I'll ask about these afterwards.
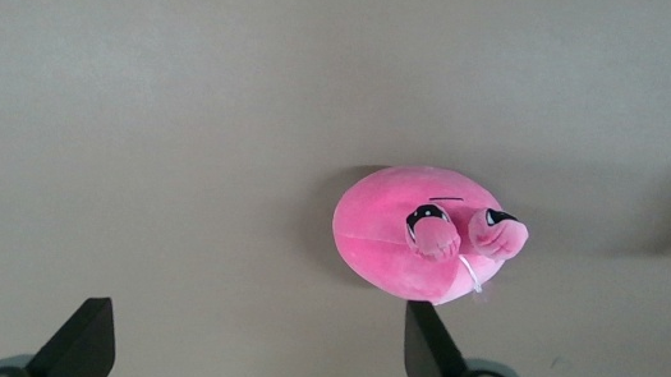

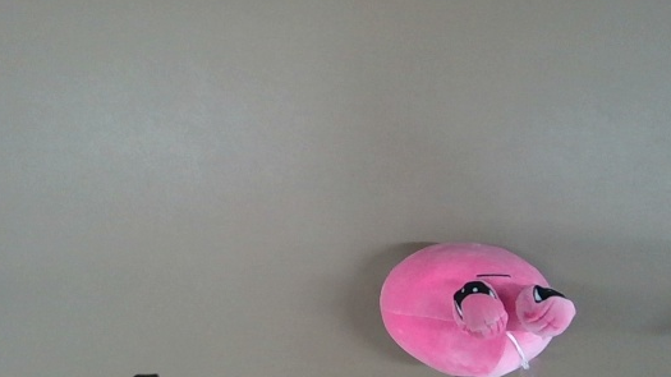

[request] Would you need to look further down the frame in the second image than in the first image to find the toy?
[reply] yes
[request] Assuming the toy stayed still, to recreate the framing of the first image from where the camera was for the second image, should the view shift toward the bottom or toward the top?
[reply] toward the bottom
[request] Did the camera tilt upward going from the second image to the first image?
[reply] no
